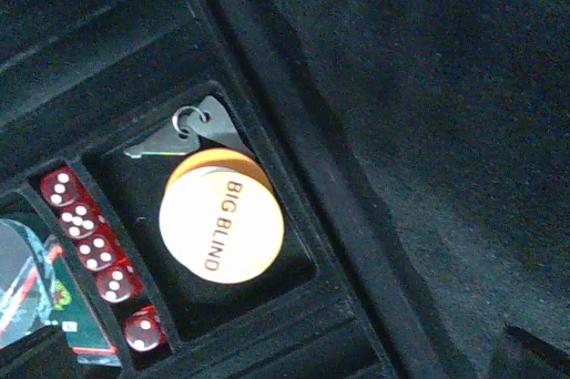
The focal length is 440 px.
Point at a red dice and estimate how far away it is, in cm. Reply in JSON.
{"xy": [145, 335], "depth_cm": 18.8}
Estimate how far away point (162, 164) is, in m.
0.196
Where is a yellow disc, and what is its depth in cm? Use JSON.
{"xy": [222, 224], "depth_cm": 17.8}
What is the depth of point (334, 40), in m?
0.134
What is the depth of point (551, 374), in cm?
7.0
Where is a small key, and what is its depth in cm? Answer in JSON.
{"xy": [216, 129], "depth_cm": 19.1}
